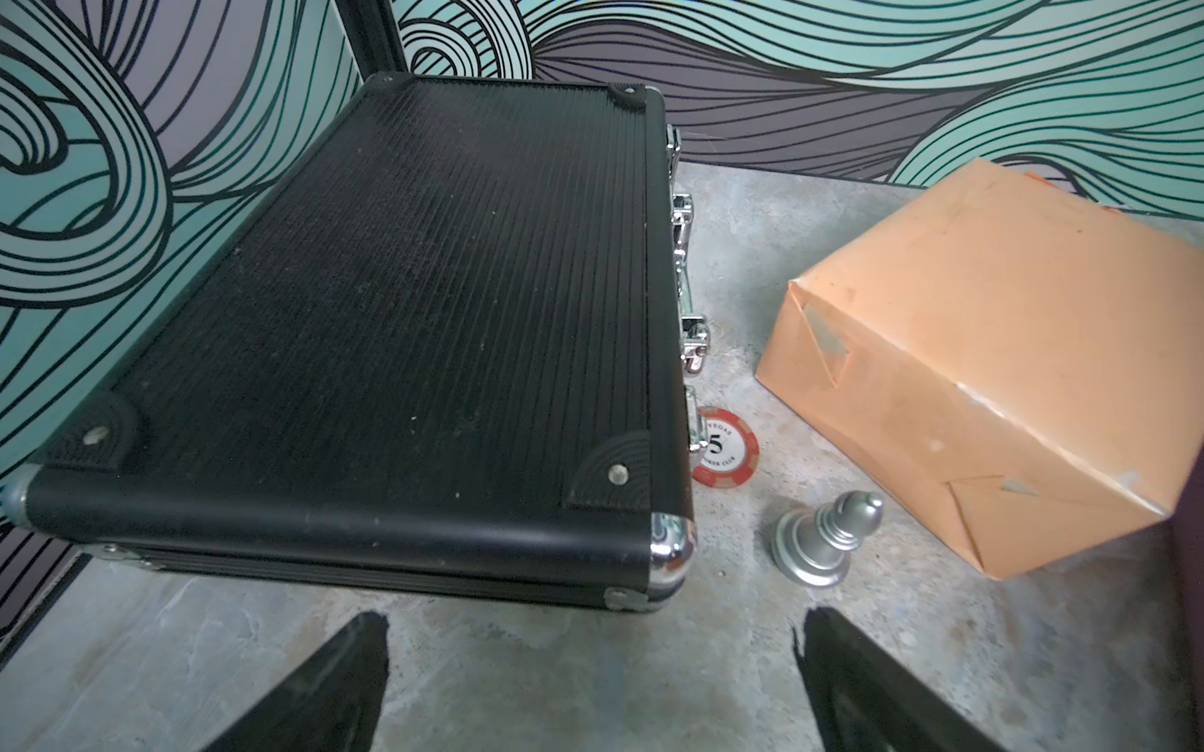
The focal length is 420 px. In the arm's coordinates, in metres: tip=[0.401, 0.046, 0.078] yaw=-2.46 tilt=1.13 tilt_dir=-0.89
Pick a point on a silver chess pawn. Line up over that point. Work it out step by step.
Silver chess pawn: pixel (828, 541)
Spot straight below the gripper: (594, 663)
Error right in the image ≈ 0.080 m
Error up in the image ≈ 0.030 m
Image right, in the arm's axes = (cos(yaw), sin(yaw)) = (cos(-2.46), sin(-2.46)) = (-0.777, -0.630)
Image up, in the arm's axes = (-sin(yaw), cos(yaw)) = (0.630, -0.777)
Move = error right × image right + error up × image up = 0.080 × (-0.777, -0.630) + 0.030 × (0.630, -0.777) = (-0.043, -0.074) m
Target = tip + move = (0.401, 0.046) + (-0.043, -0.074) = (0.358, -0.028) m
Length of the move = √((-0.043)² + (-0.074)²) = 0.086 m
Lined up to begin with (within 0.02 m)? 0.086 ≥ 0.02, so no
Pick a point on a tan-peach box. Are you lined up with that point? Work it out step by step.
Tan-peach box: pixel (996, 365)
Spot straight below the gripper: (594, 663)
Error right in the image ≈ 0.142 m
Error up in the image ≈ 0.077 m
Image right, in the arm's axes = (cos(yaw), sin(yaw)) = (cos(-2.46), sin(-2.46)) = (-0.777, -0.630)
Image up, in the arm's axes = (-sin(yaw), cos(yaw)) = (0.630, -0.777)
Move = error right × image right + error up × image up = 0.142 × (-0.777, -0.630) + 0.077 × (0.630, -0.777) = (-0.062, -0.149) m
Target = tip + move = (0.401, 0.046) + (-0.062, -0.149) = (0.339, -0.103) m
Length of the move = √((-0.062)² + (-0.149)²) = 0.161 m
Lined up (within 0.02 m)? 0.161 ≥ 0.02, so no
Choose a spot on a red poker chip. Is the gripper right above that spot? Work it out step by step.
Red poker chip: pixel (723, 446)
Spot straight below the gripper: (594, 663)
Error right in the image ≈ 0.060 m
Error up in the image ≈ 0.080 m
Image right, in the arm's axes = (cos(yaw), sin(yaw)) = (cos(-2.46), sin(-2.46)) = (-0.777, -0.630)
Image up, in the arm's axes = (-sin(yaw), cos(yaw)) = (0.630, -0.777)
Move = error right × image right + error up × image up = 0.060 × (-0.777, -0.630) + 0.080 × (0.630, -0.777) = (0.004, -0.100) m
Target = tip + move = (0.401, 0.046) + (0.004, -0.100) = (0.405, -0.054) m
Length of the move = √(0.004² + (-0.100)²) = 0.100 m
Lined up (within 0.02 m)? 0.100 ≥ 0.02, so no
